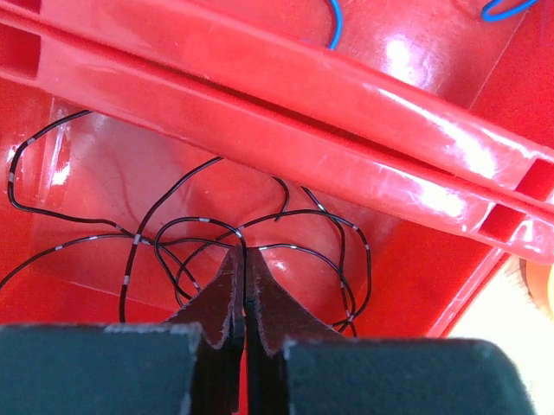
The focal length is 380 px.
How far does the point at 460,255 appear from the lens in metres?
0.126

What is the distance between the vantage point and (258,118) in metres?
0.064

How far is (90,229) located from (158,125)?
103 millimetres

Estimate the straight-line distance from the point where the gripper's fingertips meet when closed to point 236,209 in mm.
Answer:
18

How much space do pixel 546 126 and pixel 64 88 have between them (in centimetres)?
12.3

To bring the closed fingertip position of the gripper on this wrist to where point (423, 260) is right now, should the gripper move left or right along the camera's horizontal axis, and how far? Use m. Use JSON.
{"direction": "right", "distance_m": 0.066}

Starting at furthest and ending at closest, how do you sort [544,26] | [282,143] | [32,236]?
1. [32,236]
2. [544,26]
3. [282,143]

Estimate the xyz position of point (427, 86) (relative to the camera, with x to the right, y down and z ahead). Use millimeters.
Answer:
(53, -43, 137)

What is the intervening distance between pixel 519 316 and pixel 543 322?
0.014m

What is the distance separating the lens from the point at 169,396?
0.030 meters

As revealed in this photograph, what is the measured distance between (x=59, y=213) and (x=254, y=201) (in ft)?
0.253

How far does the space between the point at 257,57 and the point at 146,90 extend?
1.9cm

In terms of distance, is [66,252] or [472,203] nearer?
[472,203]

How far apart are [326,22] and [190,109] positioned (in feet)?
0.272

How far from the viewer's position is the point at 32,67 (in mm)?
59

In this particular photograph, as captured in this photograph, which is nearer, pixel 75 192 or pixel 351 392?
pixel 351 392

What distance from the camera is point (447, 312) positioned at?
0.417 feet

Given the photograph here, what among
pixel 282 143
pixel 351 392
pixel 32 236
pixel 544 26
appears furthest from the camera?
pixel 32 236

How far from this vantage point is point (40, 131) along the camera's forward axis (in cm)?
12.5

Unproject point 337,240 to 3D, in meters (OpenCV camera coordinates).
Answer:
(0.025, 0.014, 0.161)

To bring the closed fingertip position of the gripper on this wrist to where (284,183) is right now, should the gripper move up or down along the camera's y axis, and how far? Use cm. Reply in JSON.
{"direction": "up", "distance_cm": 2.8}

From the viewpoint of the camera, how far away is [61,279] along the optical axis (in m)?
0.154

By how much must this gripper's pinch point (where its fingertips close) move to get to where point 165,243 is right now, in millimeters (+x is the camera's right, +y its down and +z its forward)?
(-33, -4, 3)

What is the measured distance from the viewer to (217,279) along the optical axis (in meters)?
0.105

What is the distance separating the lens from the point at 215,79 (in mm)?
60

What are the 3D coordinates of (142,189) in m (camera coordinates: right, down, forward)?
(-0.053, -0.007, 0.143)

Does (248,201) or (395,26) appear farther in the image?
(248,201)
